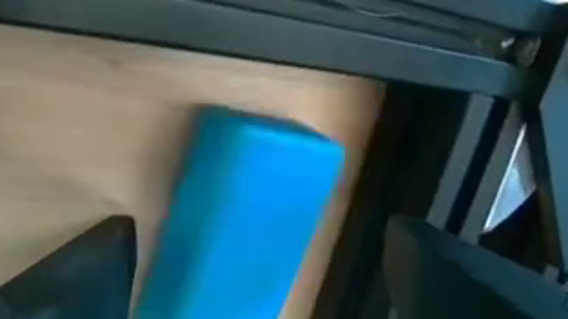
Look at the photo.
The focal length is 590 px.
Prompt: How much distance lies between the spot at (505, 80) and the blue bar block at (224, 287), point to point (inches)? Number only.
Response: 2.6

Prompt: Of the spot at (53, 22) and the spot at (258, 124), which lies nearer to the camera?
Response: spot at (53, 22)

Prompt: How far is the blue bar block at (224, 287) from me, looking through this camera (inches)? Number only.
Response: 4.1

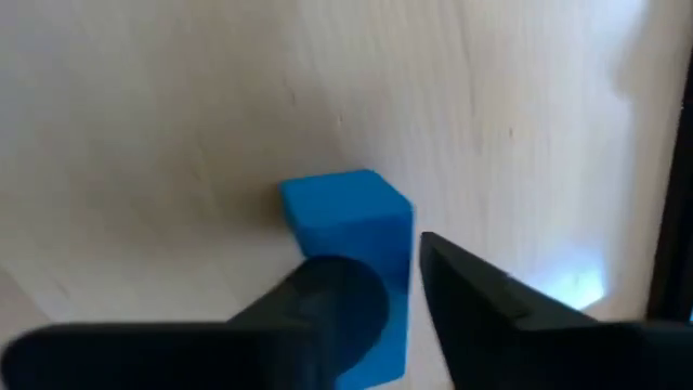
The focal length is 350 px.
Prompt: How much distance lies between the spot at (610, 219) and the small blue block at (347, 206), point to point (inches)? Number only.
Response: 5.9

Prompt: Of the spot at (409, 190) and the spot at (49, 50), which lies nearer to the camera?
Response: spot at (49, 50)

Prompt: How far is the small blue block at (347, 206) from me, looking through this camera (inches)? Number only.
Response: 3.6

